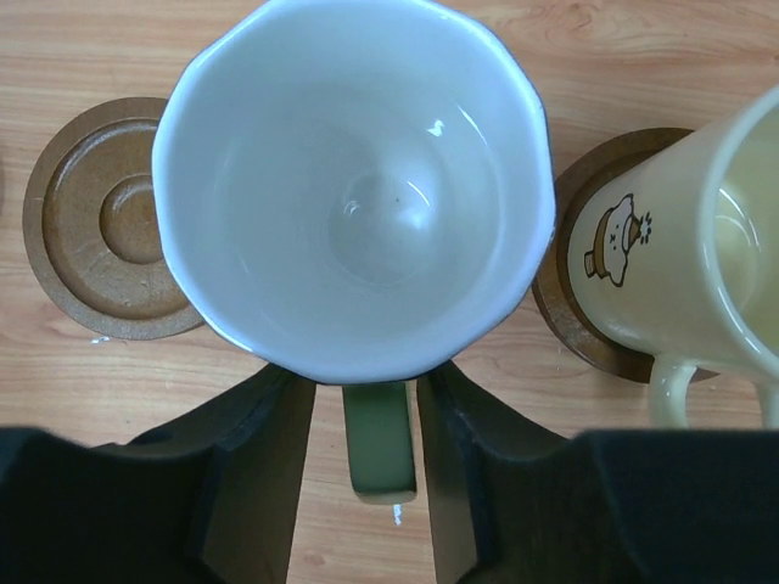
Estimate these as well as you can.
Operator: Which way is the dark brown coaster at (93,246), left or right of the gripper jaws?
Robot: left
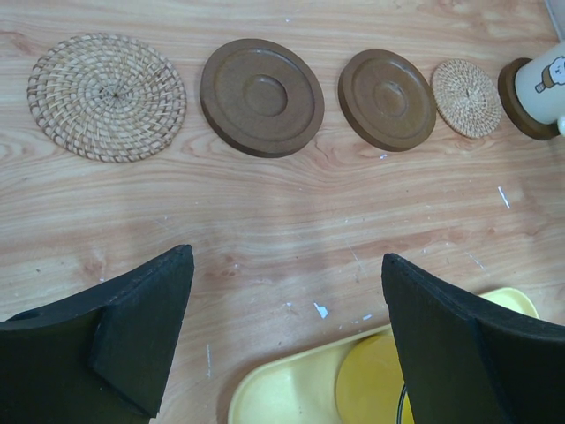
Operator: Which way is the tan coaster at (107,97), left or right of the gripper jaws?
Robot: left
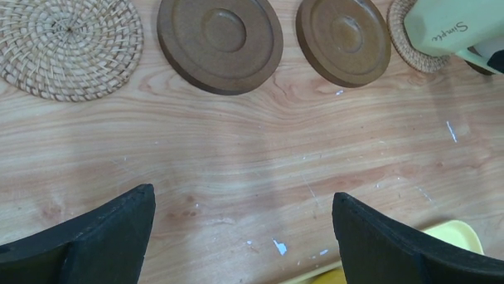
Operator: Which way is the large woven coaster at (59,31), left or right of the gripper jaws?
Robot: left
